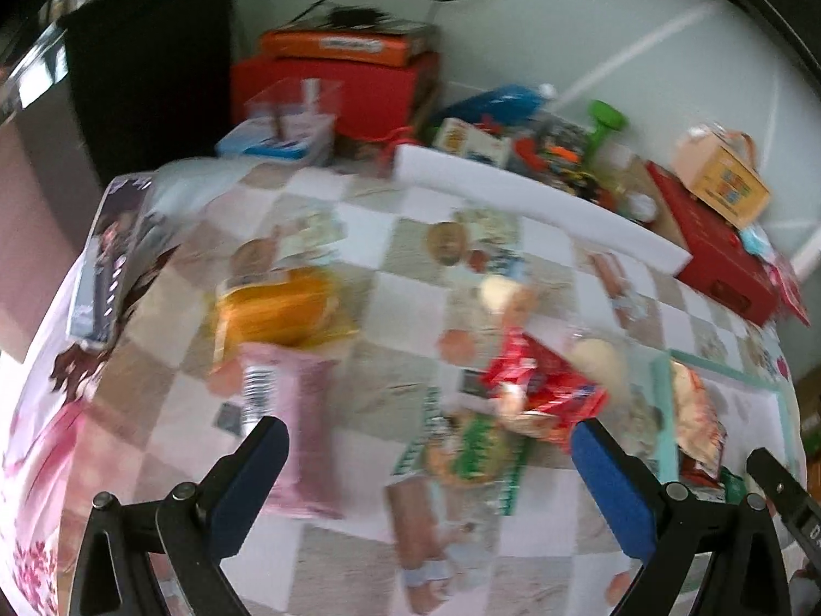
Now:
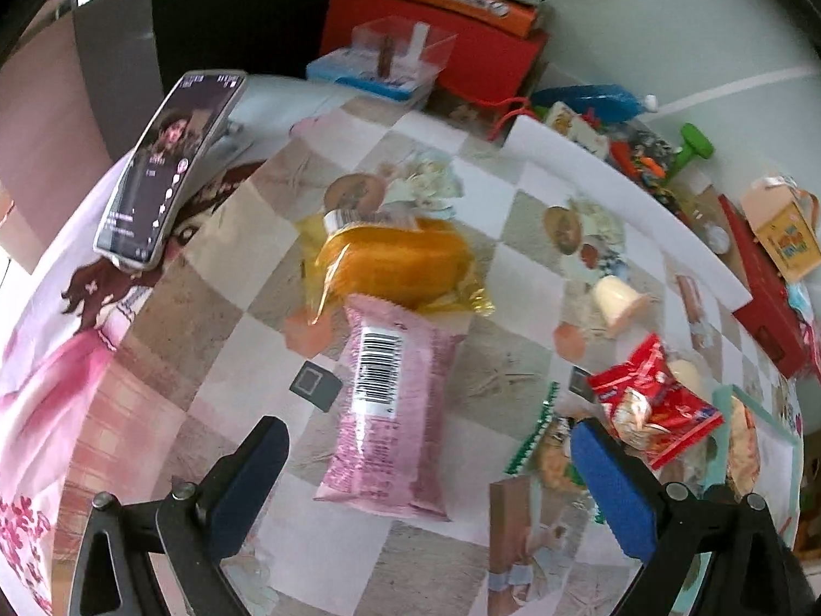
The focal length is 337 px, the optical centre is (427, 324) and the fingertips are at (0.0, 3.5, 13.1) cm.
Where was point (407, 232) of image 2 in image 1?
[274, 285]
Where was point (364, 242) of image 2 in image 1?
[243, 301]
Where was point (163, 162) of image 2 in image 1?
[106, 260]
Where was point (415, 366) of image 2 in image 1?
[284, 392]
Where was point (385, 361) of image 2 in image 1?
[262, 391]
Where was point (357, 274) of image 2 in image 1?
[242, 327]
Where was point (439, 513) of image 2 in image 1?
[328, 512]
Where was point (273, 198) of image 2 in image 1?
[190, 275]
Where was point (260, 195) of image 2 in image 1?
[180, 274]
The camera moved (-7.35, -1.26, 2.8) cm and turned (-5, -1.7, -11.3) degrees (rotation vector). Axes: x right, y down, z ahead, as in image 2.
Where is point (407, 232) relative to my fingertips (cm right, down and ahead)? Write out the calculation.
Same point in image 1: (274, 285)
Lens distortion: too large to triangulate
Depth by eye ≈ 17.1 cm
Right of the camera ≈ -1.1 cm
Down from the camera ≈ -4.8 cm
Offset = (right, down, depth) - fingertips = (-1.1, -4.8, 17.1) - (0.0, 3.5, 13.1) = (-1.1, -8.3, 4.0) cm
Between the fingers? no
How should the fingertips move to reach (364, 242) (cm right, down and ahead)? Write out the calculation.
Same point in image 1: (243, 301)
Lens distortion: too large to triangulate
Depth by eye ≈ 16.2 cm
Right of the camera ≈ -3.1 cm
Down from the camera ≈ -4.1 cm
Offset = (right, down, depth) - fingertips = (-3.1, -4.1, 16.2) - (0.0, 3.5, 13.1) = (-3.1, -7.6, 3.1) cm
Between the fingers? no
